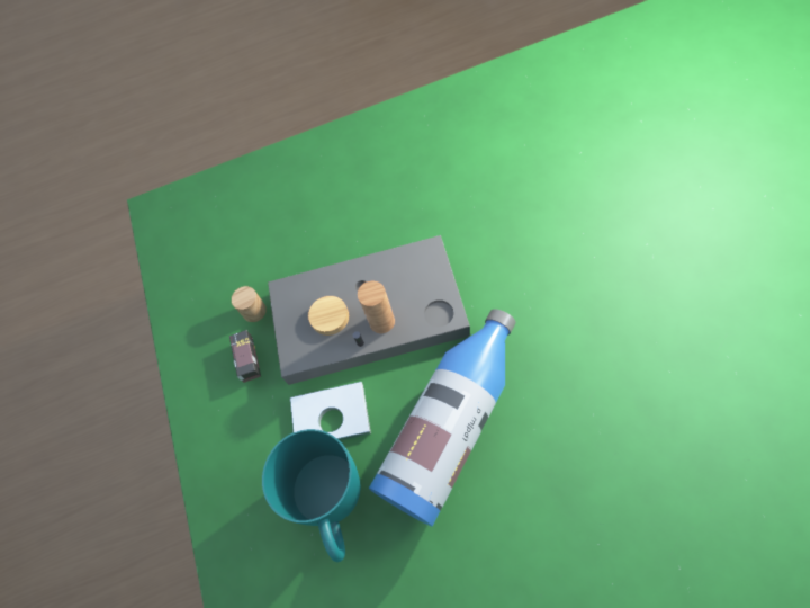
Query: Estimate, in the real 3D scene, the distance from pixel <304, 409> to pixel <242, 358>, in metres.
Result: 0.093
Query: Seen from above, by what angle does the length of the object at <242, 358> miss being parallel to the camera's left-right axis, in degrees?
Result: 72
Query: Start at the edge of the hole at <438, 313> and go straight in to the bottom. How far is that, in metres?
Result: 0.006
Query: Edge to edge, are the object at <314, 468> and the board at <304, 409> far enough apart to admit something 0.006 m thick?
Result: yes
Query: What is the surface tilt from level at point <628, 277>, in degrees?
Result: 0
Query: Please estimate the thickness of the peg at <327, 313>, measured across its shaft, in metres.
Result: 0.043
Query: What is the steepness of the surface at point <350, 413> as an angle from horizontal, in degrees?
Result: 0
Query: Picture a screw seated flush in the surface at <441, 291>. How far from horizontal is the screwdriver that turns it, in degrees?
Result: 90
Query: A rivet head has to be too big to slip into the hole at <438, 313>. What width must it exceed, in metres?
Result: 0.033
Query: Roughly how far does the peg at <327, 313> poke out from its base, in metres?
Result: 0.011
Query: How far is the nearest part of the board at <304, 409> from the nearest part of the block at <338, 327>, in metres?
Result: 0.019
